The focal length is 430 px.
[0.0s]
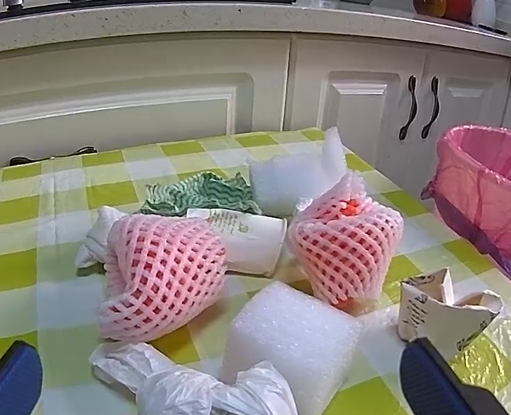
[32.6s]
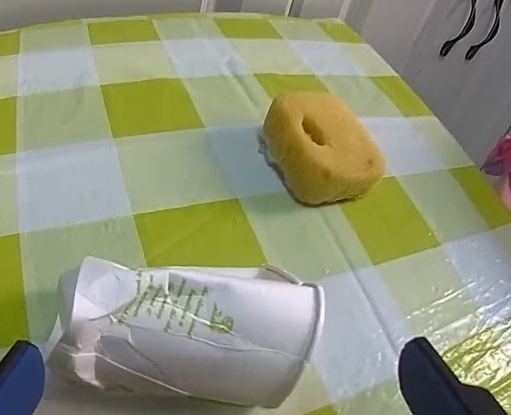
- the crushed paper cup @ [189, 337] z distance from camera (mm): 139
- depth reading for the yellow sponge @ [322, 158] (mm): 222
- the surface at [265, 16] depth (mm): 397
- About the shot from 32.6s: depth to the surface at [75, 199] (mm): 205
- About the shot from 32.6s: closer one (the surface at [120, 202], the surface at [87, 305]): surface at [87, 305]
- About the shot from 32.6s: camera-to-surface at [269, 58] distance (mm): 341
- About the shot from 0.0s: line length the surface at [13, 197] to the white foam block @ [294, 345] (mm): 395
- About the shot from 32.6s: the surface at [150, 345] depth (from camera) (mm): 136
